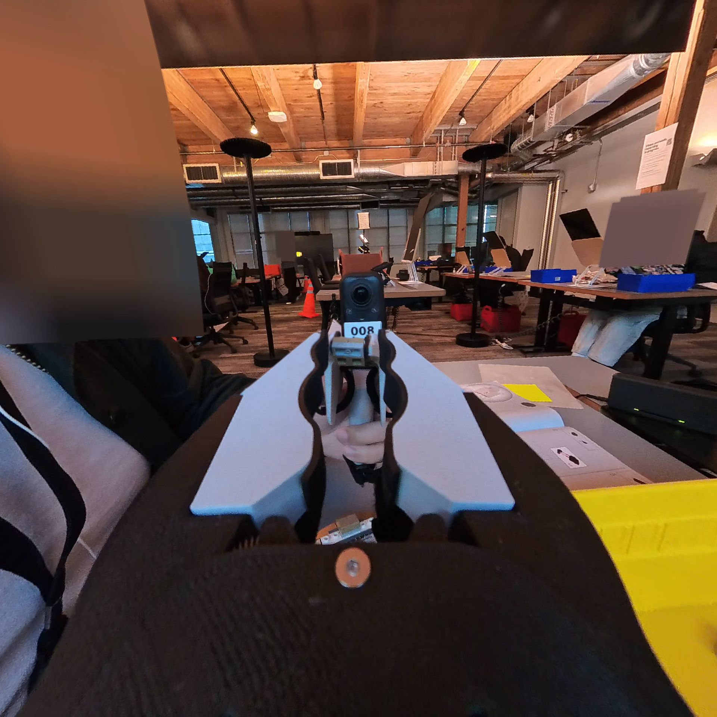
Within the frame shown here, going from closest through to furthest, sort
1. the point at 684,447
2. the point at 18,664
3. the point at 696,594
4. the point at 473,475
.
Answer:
the point at 473,475 → the point at 18,664 → the point at 696,594 → the point at 684,447

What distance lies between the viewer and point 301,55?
2.636 m

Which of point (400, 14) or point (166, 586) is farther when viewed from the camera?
point (400, 14)

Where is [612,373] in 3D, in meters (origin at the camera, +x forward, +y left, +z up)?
(0.660, -0.557, -0.032)

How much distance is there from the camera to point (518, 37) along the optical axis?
2321 mm

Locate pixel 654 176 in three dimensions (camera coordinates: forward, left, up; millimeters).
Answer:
(2634, -2591, 1591)

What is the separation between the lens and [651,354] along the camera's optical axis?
6.558ft

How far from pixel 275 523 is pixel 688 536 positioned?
304 millimetres

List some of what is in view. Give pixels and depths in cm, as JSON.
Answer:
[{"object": "open instruction booklet", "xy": [562, 438], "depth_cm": 42.9}, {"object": "part-built assembly", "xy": [347, 525], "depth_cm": 24.9}]

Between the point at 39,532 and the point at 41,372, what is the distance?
112 millimetres

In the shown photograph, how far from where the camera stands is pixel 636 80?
3.192 m

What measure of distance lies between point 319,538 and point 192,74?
222.58 inches

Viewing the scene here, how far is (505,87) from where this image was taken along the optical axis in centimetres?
467.0

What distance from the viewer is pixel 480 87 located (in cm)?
462.3

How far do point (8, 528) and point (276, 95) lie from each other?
5376mm

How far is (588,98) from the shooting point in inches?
140.39

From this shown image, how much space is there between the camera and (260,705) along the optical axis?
0.038 metres

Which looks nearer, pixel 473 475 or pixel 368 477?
pixel 473 475
